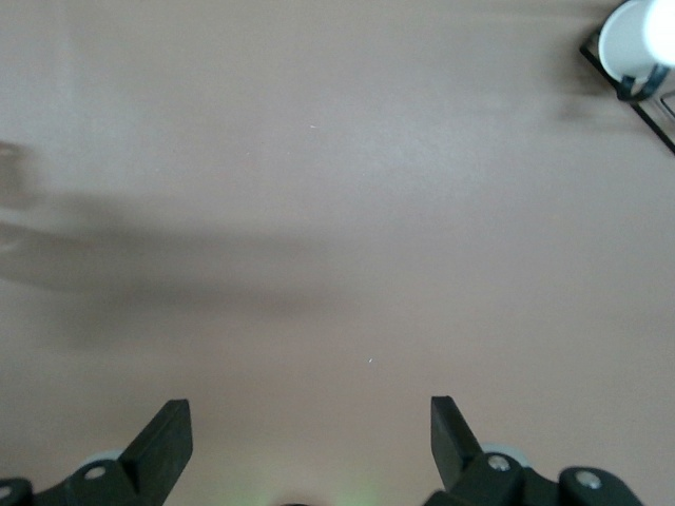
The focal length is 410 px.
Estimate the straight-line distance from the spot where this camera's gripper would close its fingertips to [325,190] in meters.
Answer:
0.468

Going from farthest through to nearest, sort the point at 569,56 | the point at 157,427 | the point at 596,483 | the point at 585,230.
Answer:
the point at 585,230, the point at 569,56, the point at 157,427, the point at 596,483

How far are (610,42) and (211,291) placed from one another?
0.637 m

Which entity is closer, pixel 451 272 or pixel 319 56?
pixel 319 56

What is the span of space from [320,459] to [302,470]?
0.038 meters

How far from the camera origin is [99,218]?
2.024 feet

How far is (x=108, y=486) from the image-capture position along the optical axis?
0.097 meters

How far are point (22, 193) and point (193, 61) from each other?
0.329 metres

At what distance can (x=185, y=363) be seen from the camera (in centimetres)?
65.9

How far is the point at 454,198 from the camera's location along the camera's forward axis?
1.983ft

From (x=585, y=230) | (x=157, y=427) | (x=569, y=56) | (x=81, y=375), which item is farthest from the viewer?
(x=81, y=375)

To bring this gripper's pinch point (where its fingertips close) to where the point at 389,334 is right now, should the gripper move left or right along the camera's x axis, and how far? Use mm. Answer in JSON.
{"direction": "right", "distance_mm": 89}

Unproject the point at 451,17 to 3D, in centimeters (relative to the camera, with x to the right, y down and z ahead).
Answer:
(15.4, -32.8, 55.9)

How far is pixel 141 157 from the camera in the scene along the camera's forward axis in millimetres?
600

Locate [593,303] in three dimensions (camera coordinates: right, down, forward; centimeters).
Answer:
(39.4, 7.5, 63.1)

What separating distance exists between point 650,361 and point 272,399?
0.611m

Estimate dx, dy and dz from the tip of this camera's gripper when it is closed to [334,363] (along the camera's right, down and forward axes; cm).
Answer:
(0.2, 11.4, 49.1)

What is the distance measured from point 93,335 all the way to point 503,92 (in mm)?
730

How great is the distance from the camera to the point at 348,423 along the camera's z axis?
0.674 m

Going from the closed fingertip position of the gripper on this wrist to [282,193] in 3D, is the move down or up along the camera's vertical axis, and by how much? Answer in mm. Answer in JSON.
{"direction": "up", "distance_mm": 151}

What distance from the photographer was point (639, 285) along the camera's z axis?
62.4 centimetres

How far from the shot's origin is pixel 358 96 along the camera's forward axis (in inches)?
22.83

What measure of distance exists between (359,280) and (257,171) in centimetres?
22.4

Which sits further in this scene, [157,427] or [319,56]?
[319,56]

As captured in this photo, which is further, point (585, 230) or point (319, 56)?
point (585, 230)

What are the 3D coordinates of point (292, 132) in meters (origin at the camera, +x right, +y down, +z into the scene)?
(-0.069, -0.177, 0.590)

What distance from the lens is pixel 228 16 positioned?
56.2cm
